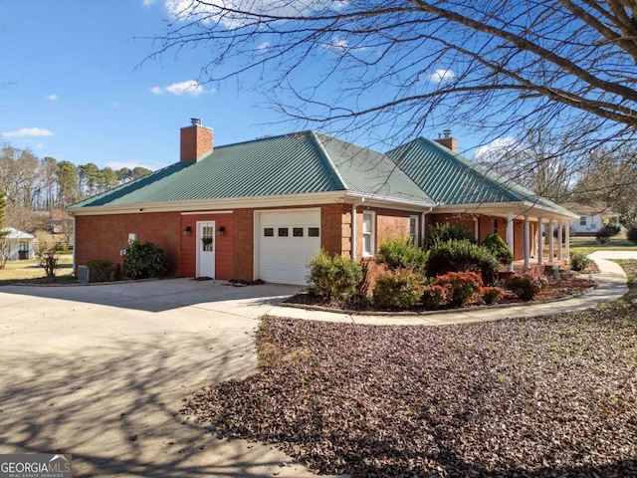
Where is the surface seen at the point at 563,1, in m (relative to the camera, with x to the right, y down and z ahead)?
(1.99, -1.93, 3.35)

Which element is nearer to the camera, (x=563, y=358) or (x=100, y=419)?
(x=100, y=419)

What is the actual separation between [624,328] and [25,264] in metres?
42.4

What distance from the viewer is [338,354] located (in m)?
5.91

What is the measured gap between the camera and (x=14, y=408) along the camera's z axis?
4102 mm

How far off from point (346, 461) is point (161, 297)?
888 cm

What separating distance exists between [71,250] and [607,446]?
162ft

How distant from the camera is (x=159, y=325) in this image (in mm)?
7688

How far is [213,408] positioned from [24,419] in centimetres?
173

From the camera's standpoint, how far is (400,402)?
4.21 metres

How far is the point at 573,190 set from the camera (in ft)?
15.5

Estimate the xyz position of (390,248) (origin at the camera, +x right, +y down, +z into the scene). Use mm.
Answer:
(2004, 263, 11445)

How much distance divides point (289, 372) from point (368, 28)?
3898mm

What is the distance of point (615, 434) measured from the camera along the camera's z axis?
144 inches

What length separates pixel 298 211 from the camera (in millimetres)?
13023

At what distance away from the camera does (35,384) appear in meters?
4.71

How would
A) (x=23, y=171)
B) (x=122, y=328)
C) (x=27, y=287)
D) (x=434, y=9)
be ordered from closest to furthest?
(x=434, y=9) → (x=122, y=328) → (x=27, y=287) → (x=23, y=171)

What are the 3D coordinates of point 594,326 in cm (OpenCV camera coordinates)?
(546, 172, 814)

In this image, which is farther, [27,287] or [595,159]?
[27,287]

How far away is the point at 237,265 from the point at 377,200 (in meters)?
5.23

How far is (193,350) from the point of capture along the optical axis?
20.2 ft

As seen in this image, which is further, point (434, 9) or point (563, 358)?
point (563, 358)

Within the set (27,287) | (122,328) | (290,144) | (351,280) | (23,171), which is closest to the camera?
(122,328)
